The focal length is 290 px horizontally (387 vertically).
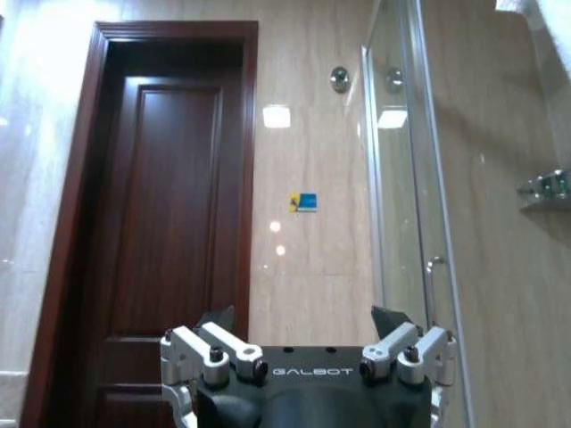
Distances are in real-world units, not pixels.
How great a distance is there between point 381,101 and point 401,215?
0.420m

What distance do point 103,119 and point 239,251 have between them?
0.824 metres

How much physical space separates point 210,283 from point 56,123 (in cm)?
88.4

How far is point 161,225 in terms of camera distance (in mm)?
1305

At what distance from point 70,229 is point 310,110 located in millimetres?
1079

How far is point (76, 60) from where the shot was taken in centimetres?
136.5

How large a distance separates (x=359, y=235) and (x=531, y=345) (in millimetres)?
661

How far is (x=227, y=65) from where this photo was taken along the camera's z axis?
1.466m

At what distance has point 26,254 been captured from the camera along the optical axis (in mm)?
1174

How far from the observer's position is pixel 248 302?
114.2 cm

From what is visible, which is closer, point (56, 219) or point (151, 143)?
point (56, 219)

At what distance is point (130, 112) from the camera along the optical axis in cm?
141.3

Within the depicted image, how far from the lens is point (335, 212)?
1.254 meters

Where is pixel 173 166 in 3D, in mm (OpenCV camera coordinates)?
(-544, -183, 1364)

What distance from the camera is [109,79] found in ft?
4.556

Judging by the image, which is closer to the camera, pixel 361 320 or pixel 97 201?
pixel 361 320

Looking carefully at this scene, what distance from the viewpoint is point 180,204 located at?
132.6 cm

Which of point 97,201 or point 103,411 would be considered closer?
point 103,411

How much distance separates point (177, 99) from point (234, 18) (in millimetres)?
409

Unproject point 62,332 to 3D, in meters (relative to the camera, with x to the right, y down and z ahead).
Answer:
(-0.883, 0.334, 1.117)

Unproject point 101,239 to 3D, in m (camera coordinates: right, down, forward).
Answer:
(-0.835, 0.072, 1.281)
